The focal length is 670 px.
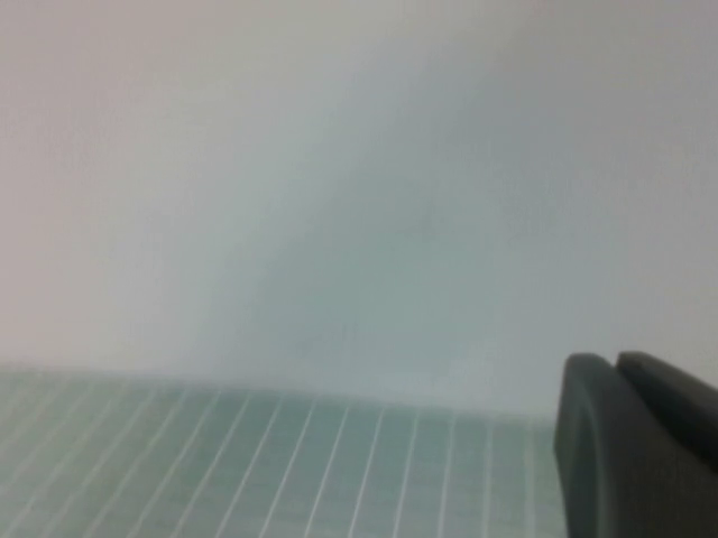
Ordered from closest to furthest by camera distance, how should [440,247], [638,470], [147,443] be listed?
[638,470] → [440,247] → [147,443]

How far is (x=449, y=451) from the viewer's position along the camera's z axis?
66.7cm

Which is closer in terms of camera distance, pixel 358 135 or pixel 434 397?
pixel 358 135

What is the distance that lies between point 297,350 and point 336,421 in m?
0.086

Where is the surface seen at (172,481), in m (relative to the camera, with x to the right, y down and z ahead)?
(-0.170, 0.197, 0.652)

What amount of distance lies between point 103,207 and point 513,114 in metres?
0.407

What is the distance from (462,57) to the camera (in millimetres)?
532

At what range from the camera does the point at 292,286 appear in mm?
678

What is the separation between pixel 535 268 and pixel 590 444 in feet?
1.732

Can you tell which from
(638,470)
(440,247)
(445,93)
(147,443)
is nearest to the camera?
(638,470)

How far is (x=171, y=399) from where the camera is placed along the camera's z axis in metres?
0.755

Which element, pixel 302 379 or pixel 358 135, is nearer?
pixel 358 135

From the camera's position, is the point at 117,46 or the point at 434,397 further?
the point at 434,397

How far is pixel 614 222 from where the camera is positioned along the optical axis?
0.572 meters

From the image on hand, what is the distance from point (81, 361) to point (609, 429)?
0.803m

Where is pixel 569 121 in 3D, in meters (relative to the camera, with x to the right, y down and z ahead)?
(0.174, -0.123, 0.539)

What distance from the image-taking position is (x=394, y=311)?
2.186 ft

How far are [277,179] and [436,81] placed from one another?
17.1cm

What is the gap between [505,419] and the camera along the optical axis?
2.314 feet

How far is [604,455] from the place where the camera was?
79 mm

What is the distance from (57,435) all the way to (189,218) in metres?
0.275

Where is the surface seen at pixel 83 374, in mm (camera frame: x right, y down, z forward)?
(-314, 116, 802)

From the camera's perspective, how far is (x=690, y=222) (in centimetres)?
55.8
